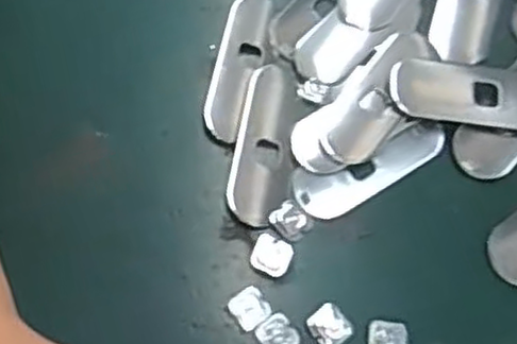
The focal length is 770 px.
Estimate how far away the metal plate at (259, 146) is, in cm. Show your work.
Edges: (279, 65), (247, 227)
True size ≈ 5.1 cm
Apparent size = sqrt((279 - 247)^2 + (227 - 65)^2) = 165 px
Depth = focal length * true size / apparent size = 770 * 5.1 / 165 = 23.8 cm
